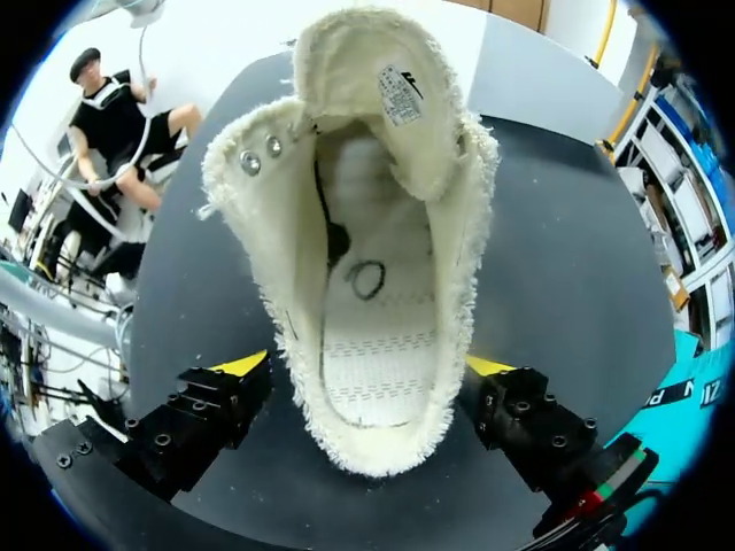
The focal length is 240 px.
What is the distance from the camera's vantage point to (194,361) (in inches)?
5.20

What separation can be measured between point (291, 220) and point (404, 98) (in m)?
0.076

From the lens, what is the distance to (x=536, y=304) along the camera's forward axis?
14.2cm

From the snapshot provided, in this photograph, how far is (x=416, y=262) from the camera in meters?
0.145

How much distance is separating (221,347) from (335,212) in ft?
0.400

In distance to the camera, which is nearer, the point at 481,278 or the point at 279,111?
the point at 279,111

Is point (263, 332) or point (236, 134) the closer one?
point (236, 134)

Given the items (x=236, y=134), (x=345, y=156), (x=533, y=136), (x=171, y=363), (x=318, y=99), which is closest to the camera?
(x=236, y=134)

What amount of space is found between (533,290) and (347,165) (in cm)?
17.3

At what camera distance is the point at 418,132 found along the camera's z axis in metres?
0.088

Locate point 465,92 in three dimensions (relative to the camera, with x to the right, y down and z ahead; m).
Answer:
(0.123, -0.226, 0.224)

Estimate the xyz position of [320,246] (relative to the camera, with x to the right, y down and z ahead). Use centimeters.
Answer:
(-2.7, -1.6, 14.2)

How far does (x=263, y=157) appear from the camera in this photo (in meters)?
0.087

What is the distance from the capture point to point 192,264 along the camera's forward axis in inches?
6.33

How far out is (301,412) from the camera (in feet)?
0.399

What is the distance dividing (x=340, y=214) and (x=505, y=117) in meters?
0.264

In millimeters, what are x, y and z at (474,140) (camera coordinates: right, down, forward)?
(33, -41, 61)

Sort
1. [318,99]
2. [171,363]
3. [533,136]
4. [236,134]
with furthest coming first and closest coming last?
1. [533,136]
2. [171,363]
3. [318,99]
4. [236,134]

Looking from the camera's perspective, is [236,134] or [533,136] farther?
[533,136]

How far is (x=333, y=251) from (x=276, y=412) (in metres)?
0.107

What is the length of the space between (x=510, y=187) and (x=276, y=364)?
23.2 centimetres

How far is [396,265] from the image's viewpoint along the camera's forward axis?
14.5 centimetres

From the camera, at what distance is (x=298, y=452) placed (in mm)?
112
